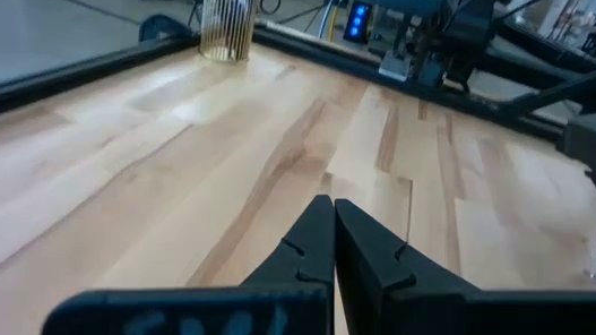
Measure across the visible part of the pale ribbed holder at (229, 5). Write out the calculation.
Actual span ≈ 7.3 cm
Edge pixels: (202, 19), (252, 27)
Span in pixels = √((252 − 202)² + (27 − 19)²) = 51 px
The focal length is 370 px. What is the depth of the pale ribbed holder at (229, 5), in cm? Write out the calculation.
Distance = focal length × actual span / span in pixels = 370 × 7.3 / 51 = 53.0 cm
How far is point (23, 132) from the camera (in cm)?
29.9
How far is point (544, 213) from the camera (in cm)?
39.5
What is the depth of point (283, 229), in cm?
27.8
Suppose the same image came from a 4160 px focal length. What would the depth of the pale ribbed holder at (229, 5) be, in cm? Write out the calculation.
Distance = focal length × actual span / span in pixels = 4160 × 7.3 / 51 = 595.5 cm
